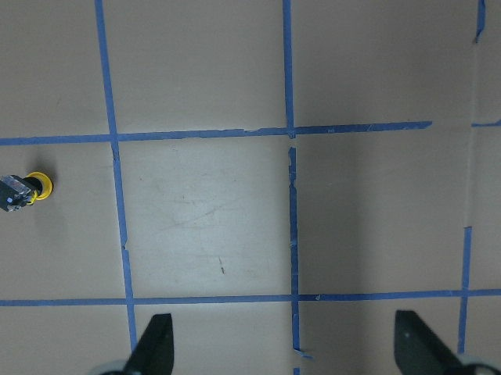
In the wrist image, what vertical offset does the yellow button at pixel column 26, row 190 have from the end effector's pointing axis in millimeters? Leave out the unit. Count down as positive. -24
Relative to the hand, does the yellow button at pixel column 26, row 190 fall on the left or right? left
